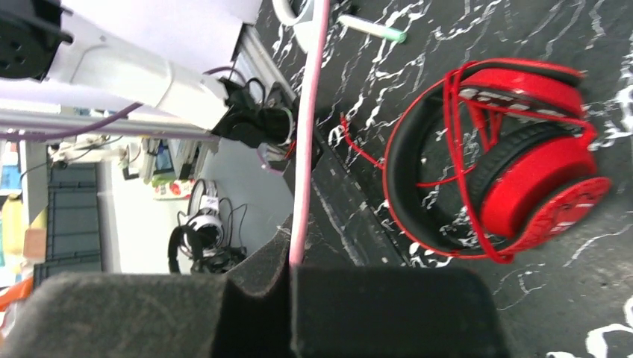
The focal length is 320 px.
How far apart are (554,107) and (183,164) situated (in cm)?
103.1

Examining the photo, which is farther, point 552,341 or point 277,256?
point 552,341

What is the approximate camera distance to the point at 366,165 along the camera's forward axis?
431 mm

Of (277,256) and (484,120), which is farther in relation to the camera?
(484,120)

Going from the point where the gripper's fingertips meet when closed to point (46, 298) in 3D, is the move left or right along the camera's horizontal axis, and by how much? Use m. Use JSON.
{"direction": "left", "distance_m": 0.019}

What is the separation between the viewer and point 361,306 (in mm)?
32

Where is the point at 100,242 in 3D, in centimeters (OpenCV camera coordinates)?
(-146.7, 40.9, 217.0)

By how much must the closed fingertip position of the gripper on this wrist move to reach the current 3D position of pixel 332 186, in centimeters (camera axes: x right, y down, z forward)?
(3.1, -1.2, 34.0)

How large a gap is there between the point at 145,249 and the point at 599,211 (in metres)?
2.524

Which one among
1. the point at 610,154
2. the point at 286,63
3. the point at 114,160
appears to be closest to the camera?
the point at 610,154

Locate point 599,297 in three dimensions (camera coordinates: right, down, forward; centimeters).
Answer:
(21.1, 8.6, 23.9)

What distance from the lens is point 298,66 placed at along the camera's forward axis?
557mm

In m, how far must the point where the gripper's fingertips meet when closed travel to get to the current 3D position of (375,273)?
0.116

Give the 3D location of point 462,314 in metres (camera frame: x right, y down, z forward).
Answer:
(0.014, 0.013, 0.031)

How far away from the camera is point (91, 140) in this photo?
1256 mm

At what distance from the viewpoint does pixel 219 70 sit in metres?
0.762

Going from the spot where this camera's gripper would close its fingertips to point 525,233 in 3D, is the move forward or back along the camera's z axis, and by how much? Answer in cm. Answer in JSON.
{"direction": "forward", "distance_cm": 6.7}

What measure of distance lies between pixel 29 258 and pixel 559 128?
102.03 inches

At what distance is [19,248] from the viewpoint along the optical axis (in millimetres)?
1948

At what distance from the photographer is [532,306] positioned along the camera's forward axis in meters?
0.275

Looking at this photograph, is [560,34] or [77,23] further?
[77,23]

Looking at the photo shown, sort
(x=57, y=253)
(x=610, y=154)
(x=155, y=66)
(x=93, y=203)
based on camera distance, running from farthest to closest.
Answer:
(x=93, y=203) → (x=57, y=253) → (x=155, y=66) → (x=610, y=154)

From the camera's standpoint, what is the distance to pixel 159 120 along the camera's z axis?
2.573ft

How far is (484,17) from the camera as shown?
30.5cm

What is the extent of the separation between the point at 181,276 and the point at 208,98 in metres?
0.445

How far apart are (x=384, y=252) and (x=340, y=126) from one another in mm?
188

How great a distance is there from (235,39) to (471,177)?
661 millimetres
